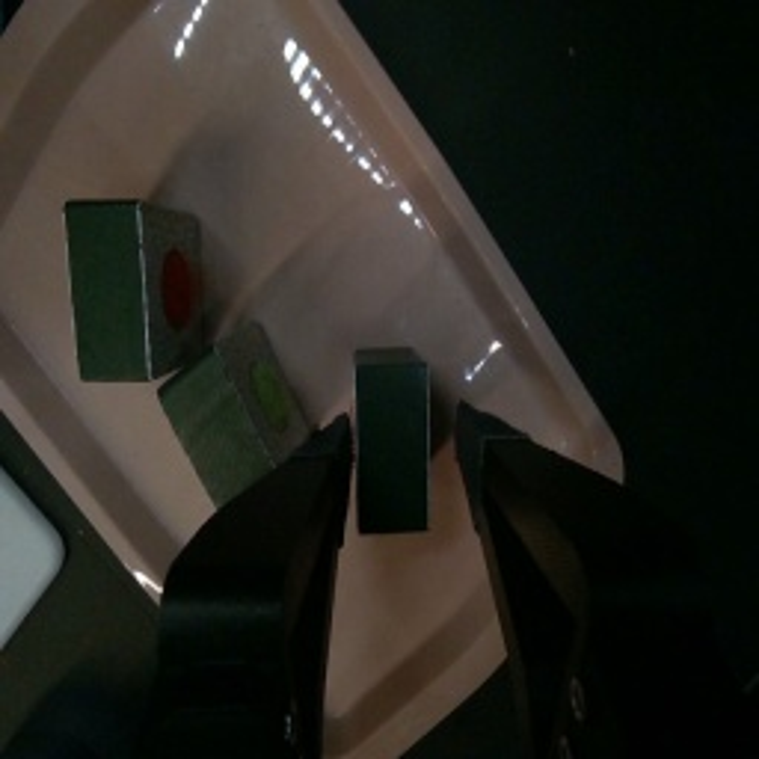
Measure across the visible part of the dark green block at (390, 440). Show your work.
True span ~ 2.0 cm
Opposite edges: (357, 440), (428, 440)
Span in the image = 428 - 357 = 71 px
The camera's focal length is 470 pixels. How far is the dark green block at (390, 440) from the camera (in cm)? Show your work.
Distance from the camera = focal length * true span / span in the image = 470 * 2.0 / 71 = 13.2 cm
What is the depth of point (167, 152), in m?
0.155
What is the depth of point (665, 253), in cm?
16.3
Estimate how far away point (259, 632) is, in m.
0.070
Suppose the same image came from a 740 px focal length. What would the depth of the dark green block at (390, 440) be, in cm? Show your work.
Distance from the camera = focal length * true span / span in the image = 740 * 2.0 / 71 = 20.8 cm
